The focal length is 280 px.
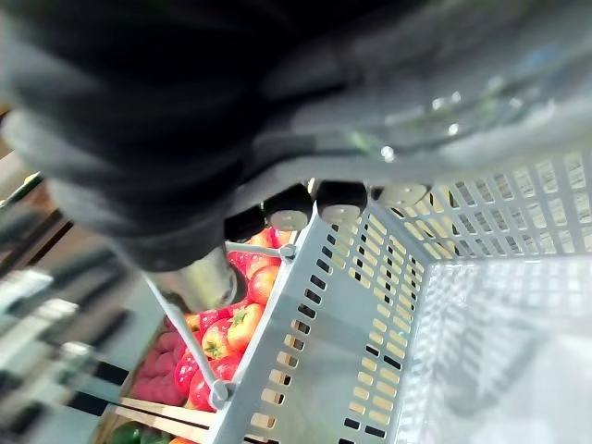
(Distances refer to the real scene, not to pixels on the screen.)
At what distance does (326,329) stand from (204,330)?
432 millimetres

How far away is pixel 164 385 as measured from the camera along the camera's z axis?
0.67 meters

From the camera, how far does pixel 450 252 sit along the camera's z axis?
0.31m

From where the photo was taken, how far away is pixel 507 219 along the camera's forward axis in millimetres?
239

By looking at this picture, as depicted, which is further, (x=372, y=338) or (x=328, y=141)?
(x=372, y=338)

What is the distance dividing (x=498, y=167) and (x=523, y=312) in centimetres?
28.6

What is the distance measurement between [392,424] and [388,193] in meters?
0.29

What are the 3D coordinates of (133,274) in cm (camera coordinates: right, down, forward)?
(-10.9, 2.9, 19.7)

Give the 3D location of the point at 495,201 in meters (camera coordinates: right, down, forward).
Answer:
(0.171, -0.026, 0.232)

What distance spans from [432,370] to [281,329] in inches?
7.47

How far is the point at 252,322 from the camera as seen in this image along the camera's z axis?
50.0 centimetres

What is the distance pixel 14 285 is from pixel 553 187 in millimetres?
366

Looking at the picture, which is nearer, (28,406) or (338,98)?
(338,98)

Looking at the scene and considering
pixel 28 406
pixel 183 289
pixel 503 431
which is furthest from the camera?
pixel 503 431

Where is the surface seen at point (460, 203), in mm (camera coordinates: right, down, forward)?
(154, -26, 252)

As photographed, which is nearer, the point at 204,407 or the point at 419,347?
the point at 419,347

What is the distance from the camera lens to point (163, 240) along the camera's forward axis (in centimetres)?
7.3

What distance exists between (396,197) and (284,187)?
4.1 cm

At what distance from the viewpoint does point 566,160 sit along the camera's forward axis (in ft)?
0.61

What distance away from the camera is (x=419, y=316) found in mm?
313

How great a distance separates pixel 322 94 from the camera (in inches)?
2.43

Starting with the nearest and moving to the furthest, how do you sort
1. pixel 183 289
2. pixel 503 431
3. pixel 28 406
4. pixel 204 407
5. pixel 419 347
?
pixel 183 289, pixel 28 406, pixel 503 431, pixel 419 347, pixel 204 407

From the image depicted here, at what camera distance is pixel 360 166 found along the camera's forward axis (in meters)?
0.07
